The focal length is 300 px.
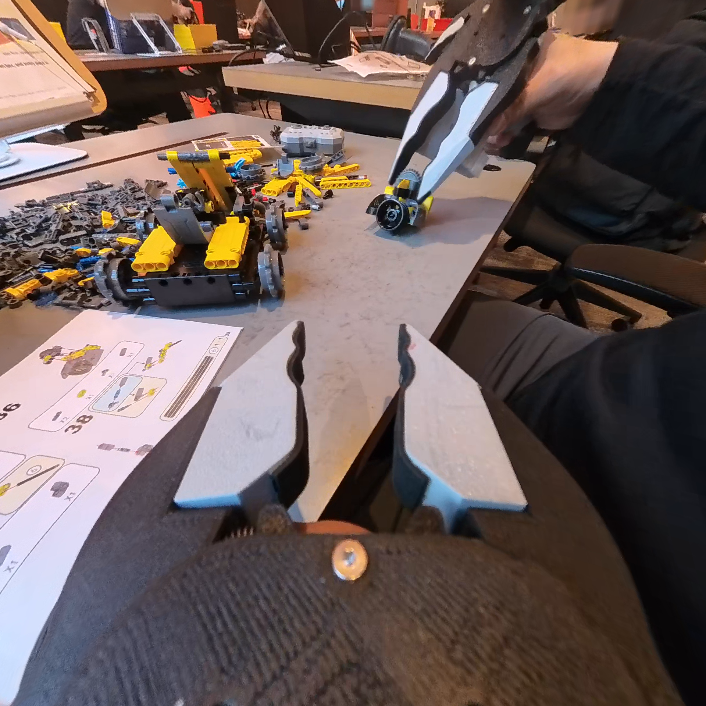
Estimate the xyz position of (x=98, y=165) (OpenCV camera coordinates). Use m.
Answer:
(-0.399, -0.294, 0.464)

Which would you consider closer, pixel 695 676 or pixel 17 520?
pixel 695 676

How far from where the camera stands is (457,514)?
0.064 m

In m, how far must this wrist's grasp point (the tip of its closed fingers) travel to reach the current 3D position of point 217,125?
0.774

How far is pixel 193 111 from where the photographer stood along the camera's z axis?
2.673 meters

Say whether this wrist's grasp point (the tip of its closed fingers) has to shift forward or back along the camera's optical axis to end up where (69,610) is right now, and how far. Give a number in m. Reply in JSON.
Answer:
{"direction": "back", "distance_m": 0.105}

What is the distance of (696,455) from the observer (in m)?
0.126

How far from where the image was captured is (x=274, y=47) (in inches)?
102.71

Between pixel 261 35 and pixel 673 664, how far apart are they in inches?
146.80

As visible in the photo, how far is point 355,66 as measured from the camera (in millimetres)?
604

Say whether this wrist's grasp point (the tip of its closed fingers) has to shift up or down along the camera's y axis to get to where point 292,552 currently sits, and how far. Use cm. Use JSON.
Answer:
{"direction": "down", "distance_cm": 4.9}

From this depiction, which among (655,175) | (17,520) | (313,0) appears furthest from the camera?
(313,0)

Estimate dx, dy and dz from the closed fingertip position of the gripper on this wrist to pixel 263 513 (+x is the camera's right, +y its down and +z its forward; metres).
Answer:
(-0.018, 0.047, -0.093)

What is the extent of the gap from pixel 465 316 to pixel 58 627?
0.375 m

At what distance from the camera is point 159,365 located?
0.630 ft

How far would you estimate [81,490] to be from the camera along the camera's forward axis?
5.28 inches

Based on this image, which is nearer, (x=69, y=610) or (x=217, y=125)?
(x=69, y=610)

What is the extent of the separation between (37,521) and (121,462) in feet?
0.107

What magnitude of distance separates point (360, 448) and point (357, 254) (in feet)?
0.665

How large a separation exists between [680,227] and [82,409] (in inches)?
46.24

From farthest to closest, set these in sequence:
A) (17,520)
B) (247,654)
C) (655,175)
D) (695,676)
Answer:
1. (655,175)
2. (17,520)
3. (695,676)
4. (247,654)

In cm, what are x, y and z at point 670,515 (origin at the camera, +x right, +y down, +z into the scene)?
(13.1, 6.7, 12.2)

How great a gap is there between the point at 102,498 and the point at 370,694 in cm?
14.9

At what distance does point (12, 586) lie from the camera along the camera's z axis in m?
0.108

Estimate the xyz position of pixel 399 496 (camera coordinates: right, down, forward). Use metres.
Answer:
(0.012, 0.038, 0.078)

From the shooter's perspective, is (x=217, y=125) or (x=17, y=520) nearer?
(x=17, y=520)

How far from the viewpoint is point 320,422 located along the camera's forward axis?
0.168 m
